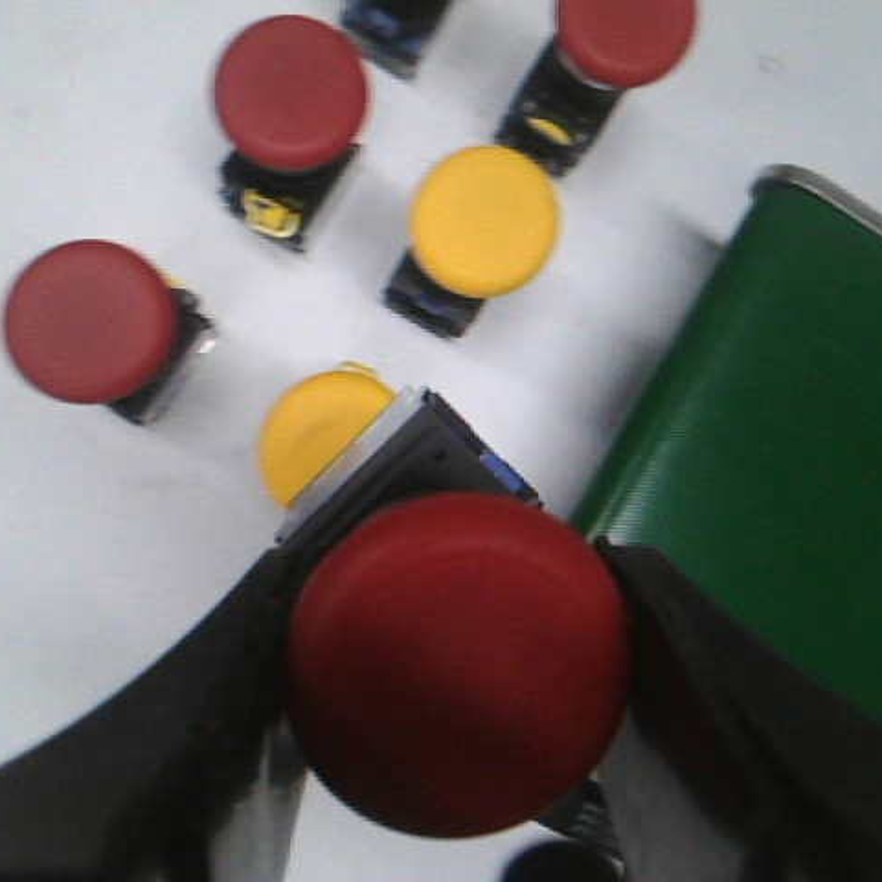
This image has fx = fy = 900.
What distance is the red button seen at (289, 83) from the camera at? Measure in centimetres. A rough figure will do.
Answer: Approximately 22 centimetres.
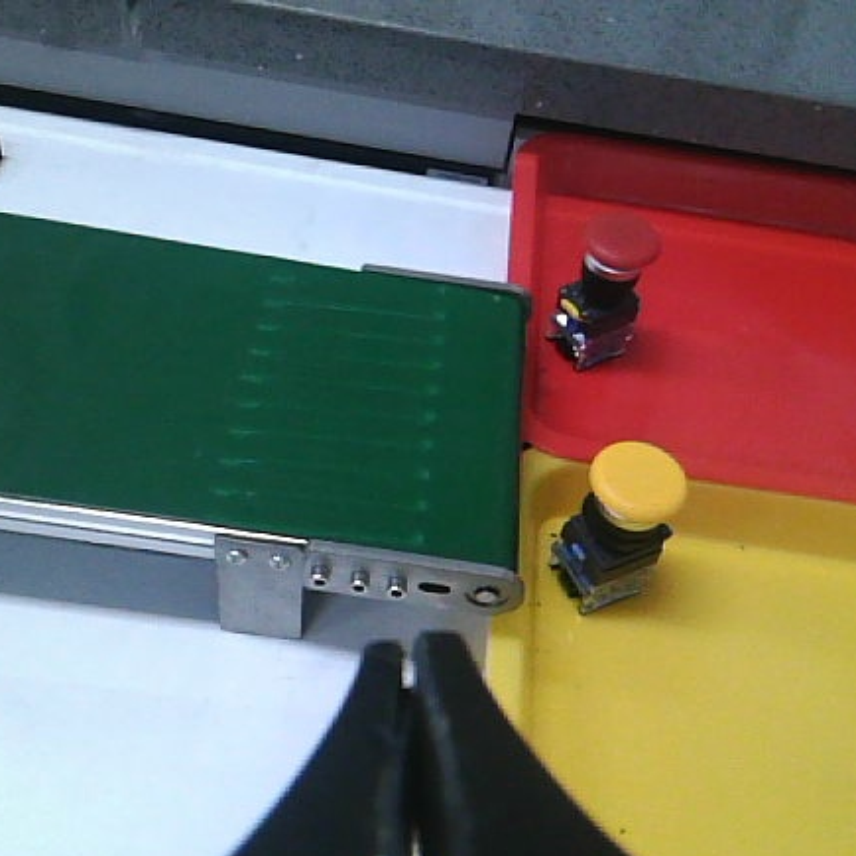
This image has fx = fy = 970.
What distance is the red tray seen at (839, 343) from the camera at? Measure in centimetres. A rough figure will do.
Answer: Approximately 55 centimetres.
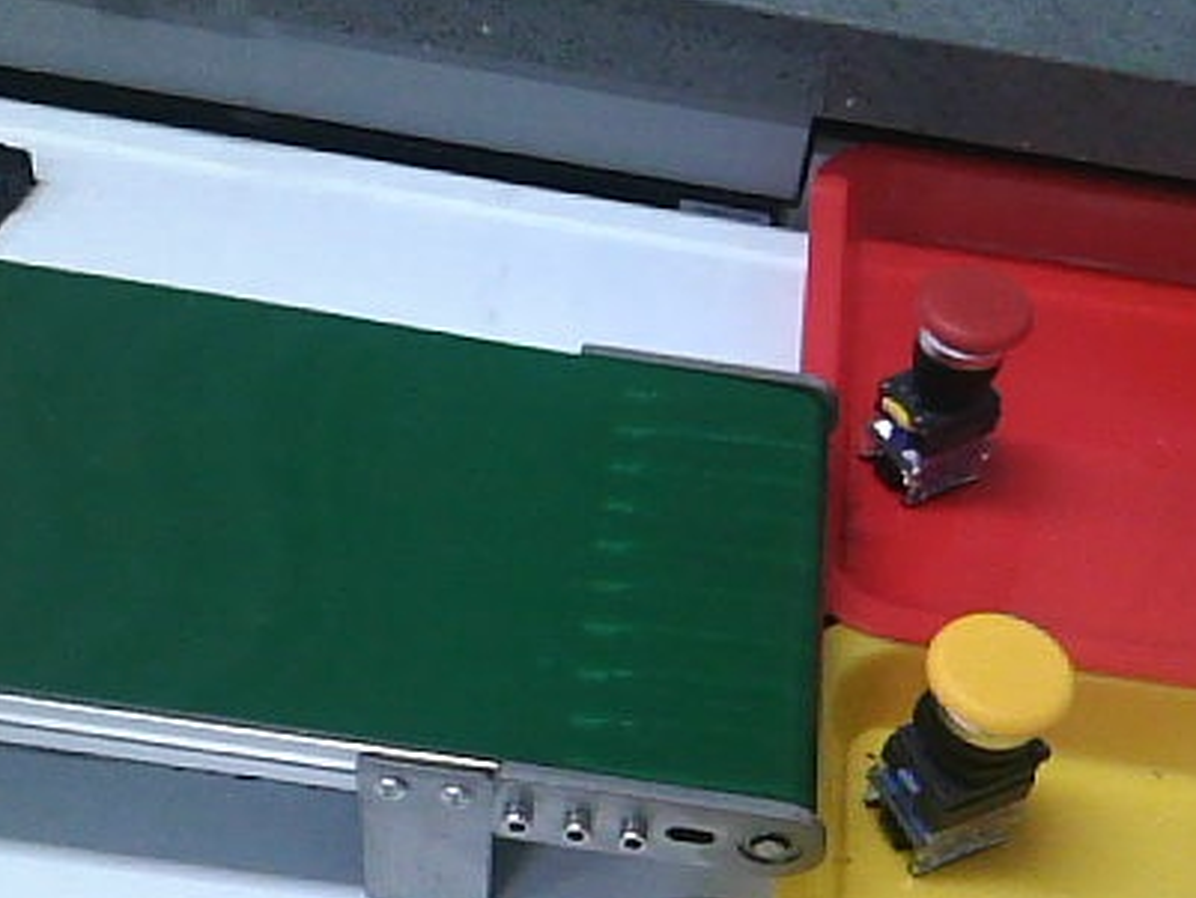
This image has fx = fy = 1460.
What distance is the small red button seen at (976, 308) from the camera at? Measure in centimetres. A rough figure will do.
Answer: Approximately 46 centimetres.
